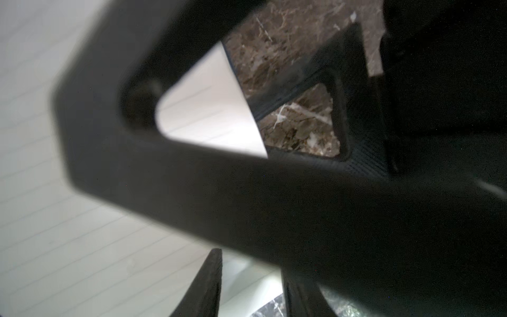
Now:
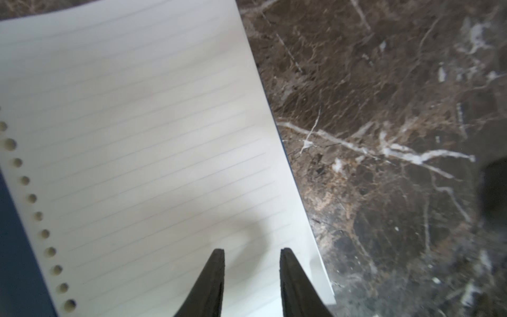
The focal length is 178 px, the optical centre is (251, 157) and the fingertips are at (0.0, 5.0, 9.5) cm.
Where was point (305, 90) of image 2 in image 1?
[276, 61]
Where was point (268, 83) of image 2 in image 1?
[235, 52]
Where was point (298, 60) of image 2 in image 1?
[267, 28]
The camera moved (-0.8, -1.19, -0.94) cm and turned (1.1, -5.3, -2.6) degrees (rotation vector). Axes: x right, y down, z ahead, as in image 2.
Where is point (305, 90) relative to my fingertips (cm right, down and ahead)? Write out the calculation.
In image 1: (276, 61)
Lens distortion: small
With the camera's turn undone = (276, 61) rotated by (-1.1, 5.3, 2.6) degrees = (297, 65)
Disparity in y = 65 − 90 = -25 px
Pixels from centre = 65 − 157 = -92 px
Depth = (focal length × move down − pixels from centre × move ahead) / disparity = (178 × (-1.19) − (-92) × (-0.94)) / (-25) = (-211.82 − 86.48) / (-25) = -298.3 / (-25) = 11.9 cm
Right of the camera ≈ 3.6 cm
Down from the camera ≈ -4.2 cm
From the fingertips = (right, down, depth) − fingertips = (3.6, -4.2, 11.9) − (0.0, 5.0, 9.5) = (3.6, -9.2, 2.4) cm
Between the fingers? no
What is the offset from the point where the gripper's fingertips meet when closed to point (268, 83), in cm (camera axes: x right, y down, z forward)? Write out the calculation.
In image 1: (235, 52)
Lens distortion: small
With the camera's turn undone = (235, 52) rotated by (-1.1, 5.3, 2.6) degrees = (256, 57)
Disparity in y = 57 − 83 = -26 px
Pixels from centre = 57 − 157 = -100 px
Depth = (focal length × move down − pixels from centre × move ahead) / disparity = (178 × (-1.19) − (-100) × (-0.94)) / (-26) = (-211.82 − 94) / (-26) = -305.82 / (-26) = 11.8 cm
Right of the camera ≈ 1.1 cm
Down from the camera ≈ -4.6 cm
From the fingertips = (right, down, depth) − fingertips = (1.1, -4.6, 11.8) − (0.0, 5.0, 9.5) = (1.1, -9.6, 2.3) cm
Between the fingers? no
